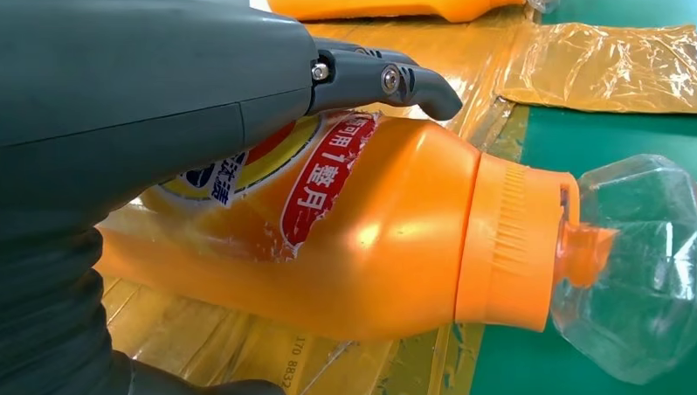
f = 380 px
Give me the range from the camera to the surface at (x=426, y=232). -> 104 millimeters.
Find the real distance, not the image one, between the surface at (x=294, y=365) and the surface at (x=303, y=356). -> 5 millimeters.
How far does the surface at (x=302, y=363) lie from the point of view of this shot? -> 150 millimeters.
What is the depth value of the surface at (x=409, y=265)? -> 104 millimeters.
Which is farther from the spot the photo was taken from, the surface at (x=182, y=342) or the surface at (x=377, y=266)? -> The surface at (x=182, y=342).
